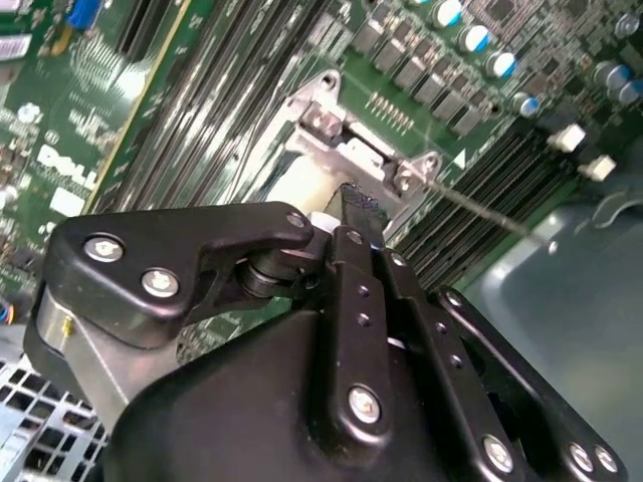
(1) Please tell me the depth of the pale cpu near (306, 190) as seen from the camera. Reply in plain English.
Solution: The camera is separated from the pale cpu near (306, 190) by 17.3 cm.
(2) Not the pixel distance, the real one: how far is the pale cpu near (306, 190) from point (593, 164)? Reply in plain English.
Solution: The straight-line distance between the pale cpu near (306, 190) and point (593, 164) is 11.6 cm.
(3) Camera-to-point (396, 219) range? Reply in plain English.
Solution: The distance from the camera to point (396, 219) is 17.7 cm.
